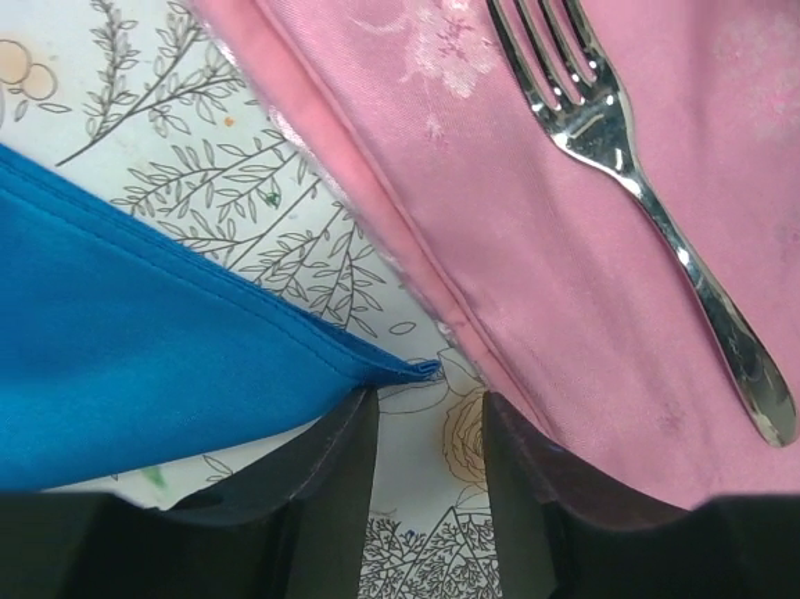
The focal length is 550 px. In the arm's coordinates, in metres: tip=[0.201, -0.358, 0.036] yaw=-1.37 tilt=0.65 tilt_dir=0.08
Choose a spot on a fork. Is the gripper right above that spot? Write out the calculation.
Fork: at (589, 125)
Where the gripper would land: (424, 386)
Error right in the image ≈ 0.042 m
Error up in the image ≈ 0.073 m
Image right, in the arm's axes = (cos(yaw), sin(yaw)) = (cos(-1.37), sin(-1.37)) = (0.199, -0.980)
Image up, in the arm's axes = (-sin(yaw), cos(yaw)) = (0.980, 0.199)
Move = error right · image right + error up · image up = 0.042 · (0.199, -0.980) + 0.073 · (0.980, 0.199) = (0.080, -0.027) m
Target = tip + move = (0.201, -0.358) + (0.080, -0.027) = (0.281, -0.385) m
Distance to move = √(0.080² + (-0.027)²) = 0.084 m
Lined up (within 0.02 m)? 0.084 ≥ 0.02, so no
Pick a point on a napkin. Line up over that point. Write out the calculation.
Napkin: at (759, 96)
Where the gripper would land: (424, 386)
Error right in the image ≈ 0.087 m
Error up in the image ≈ 0.081 m
Image right, in the arm's axes = (cos(yaw), sin(yaw)) = (cos(-1.37), sin(-1.37)) = (0.199, -0.980)
Image up, in the arm's axes = (-sin(yaw), cos(yaw)) = (0.980, 0.199)
Move = error right · image right + error up · image up = 0.087 · (0.199, -0.980) + 0.081 · (0.980, 0.199) = (0.097, -0.069) m
Target = tip + move = (0.201, -0.358) + (0.097, -0.069) = (0.298, -0.427) m
Distance to move = √(0.097² + (-0.069)²) = 0.119 m
Lined up to begin with (within 0.02 m)? 0.119 ≥ 0.02, so no
